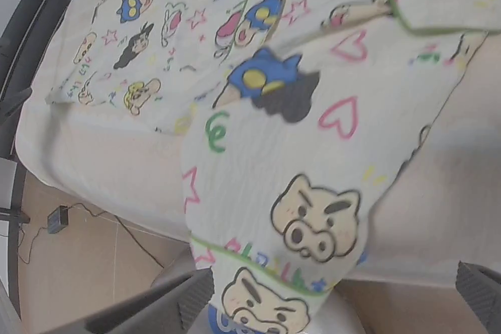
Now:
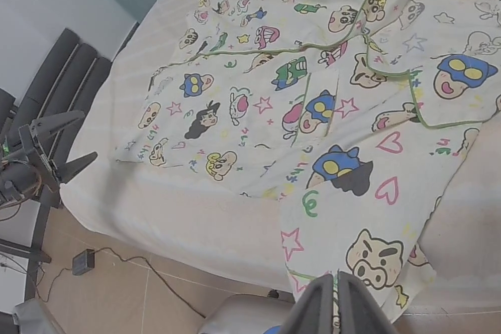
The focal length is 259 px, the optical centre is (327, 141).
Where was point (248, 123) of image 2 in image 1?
[177, 42]
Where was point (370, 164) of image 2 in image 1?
[314, 76]
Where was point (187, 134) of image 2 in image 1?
[116, 64]
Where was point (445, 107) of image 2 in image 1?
[437, 1]
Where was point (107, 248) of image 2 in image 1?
[79, 204]
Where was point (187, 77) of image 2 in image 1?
[125, 0]
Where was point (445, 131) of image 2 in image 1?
[436, 38]
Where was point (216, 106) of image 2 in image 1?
[149, 28]
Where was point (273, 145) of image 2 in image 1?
[201, 66]
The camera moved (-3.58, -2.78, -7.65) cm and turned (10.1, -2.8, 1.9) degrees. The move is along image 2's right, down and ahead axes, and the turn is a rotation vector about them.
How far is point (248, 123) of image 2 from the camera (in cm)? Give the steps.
Match in image 1: (177, 42)
Lens distortion: too large to triangulate
Estimated depth ≈ 31.0 cm
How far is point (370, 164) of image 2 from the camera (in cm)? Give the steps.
Match in image 1: (314, 76)
Lens distortion: small
Without the rotation = (314, 76) rotated by (-10.1, 2.8, -1.9) degrees = (326, 123)
Disparity in x = 326 − 370 = -44 px
Pixels from centre = 326 − 327 = -1 px
Depth = (focal length × move right − pixels from centre × move ahead) ÷ disparity = (259 × (-3.58) − (-1) × (-7.65)) ÷ (-44) = (-927.22 − 7.65) ÷ (-44) = -934.87 ÷ (-44) = 21.2 cm
